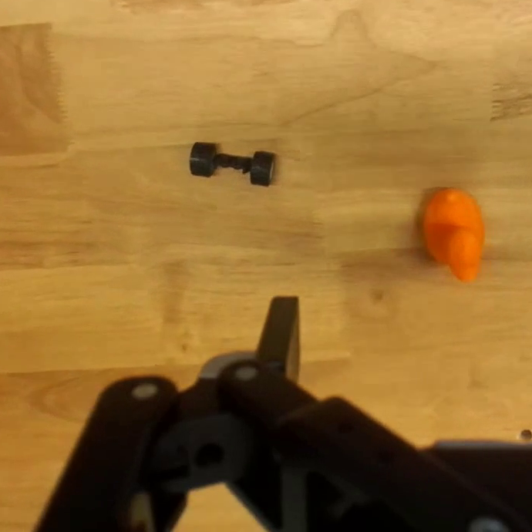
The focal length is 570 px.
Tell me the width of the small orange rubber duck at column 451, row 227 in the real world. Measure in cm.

Probably around 3.8 centimetres.

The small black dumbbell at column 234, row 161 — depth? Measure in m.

I'd say 0.352 metres.

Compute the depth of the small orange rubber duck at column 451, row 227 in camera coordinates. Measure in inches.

13.2 inches or so.

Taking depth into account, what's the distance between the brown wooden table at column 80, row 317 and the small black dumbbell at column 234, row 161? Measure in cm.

Estimated: 16.3 centimetres.

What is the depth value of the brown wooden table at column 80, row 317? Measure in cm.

Looks like 40.1 centimetres.

